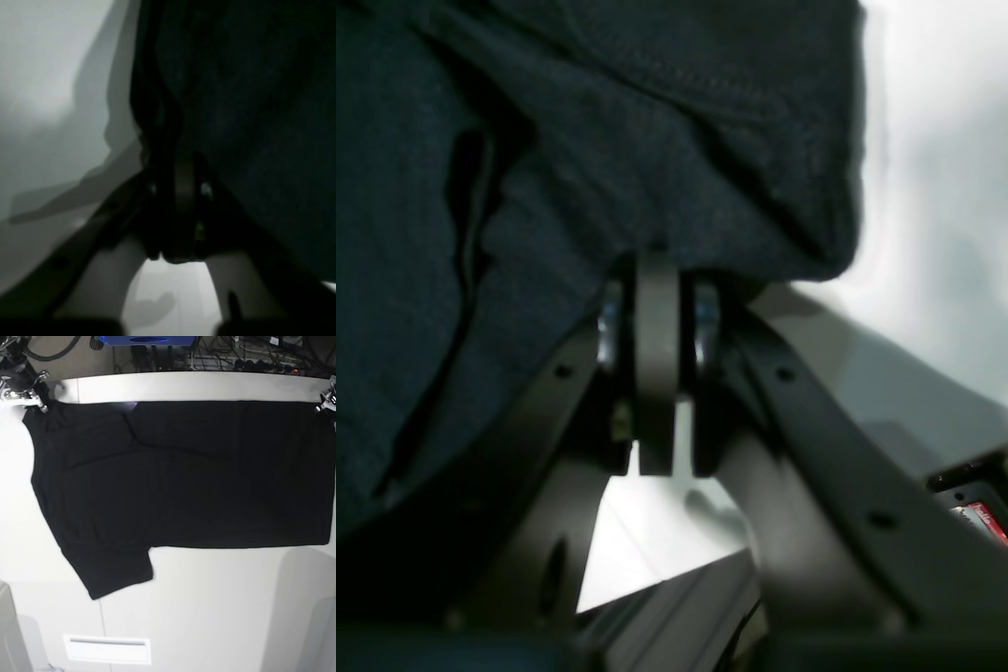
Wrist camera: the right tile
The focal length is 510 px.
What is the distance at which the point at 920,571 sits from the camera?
0.05 meters

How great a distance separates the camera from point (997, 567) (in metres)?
0.05

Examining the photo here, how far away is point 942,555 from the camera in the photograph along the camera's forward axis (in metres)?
0.05

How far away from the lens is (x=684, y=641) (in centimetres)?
30.6

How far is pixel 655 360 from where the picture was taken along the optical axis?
0.09 m
